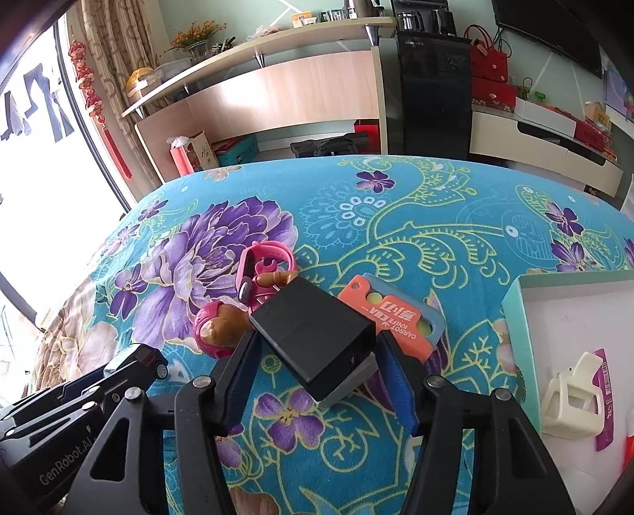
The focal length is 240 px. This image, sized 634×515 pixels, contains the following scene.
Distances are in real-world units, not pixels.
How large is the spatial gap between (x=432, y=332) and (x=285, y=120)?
142.5 centimetres

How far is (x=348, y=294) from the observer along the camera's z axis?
0.502 ft

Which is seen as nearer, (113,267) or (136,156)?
(113,267)

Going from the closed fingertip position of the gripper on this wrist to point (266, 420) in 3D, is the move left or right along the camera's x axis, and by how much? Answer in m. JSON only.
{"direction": "left", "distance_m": 0.031}

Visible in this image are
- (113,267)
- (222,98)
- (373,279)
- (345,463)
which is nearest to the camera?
(345,463)

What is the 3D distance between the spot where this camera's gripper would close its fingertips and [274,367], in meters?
0.042

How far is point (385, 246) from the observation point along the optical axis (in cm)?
19.5

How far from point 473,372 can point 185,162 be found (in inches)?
56.01

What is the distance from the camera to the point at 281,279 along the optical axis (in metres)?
0.151

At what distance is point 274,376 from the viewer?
144 millimetres

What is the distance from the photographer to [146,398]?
0.202 ft

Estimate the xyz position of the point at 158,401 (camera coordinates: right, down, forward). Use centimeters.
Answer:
(-5.6, 4.5, 6.4)

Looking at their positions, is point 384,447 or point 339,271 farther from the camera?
point 339,271

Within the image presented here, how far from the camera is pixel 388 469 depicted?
0.310 ft

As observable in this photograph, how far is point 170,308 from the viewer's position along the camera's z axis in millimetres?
195

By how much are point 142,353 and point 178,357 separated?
40 mm

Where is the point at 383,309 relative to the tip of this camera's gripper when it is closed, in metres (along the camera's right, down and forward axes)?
(0.040, -0.014, 0.013)

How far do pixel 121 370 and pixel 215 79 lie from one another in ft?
5.998

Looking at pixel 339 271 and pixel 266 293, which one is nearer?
pixel 266 293

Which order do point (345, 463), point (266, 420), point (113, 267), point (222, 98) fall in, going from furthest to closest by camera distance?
point (222, 98) > point (113, 267) > point (266, 420) > point (345, 463)

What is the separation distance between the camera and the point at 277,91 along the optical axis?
1.051 m

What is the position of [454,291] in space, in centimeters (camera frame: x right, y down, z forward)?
(10.2, 1.4, 15.8)

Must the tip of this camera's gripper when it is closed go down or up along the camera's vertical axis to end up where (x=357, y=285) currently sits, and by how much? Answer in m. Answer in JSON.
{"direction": "up", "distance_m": 0.028}

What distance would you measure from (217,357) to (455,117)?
122.2 cm

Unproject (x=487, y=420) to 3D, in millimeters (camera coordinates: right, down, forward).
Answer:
(57, 49, 54)

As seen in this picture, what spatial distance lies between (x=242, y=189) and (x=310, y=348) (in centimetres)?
27.2

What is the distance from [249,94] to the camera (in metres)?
1.084
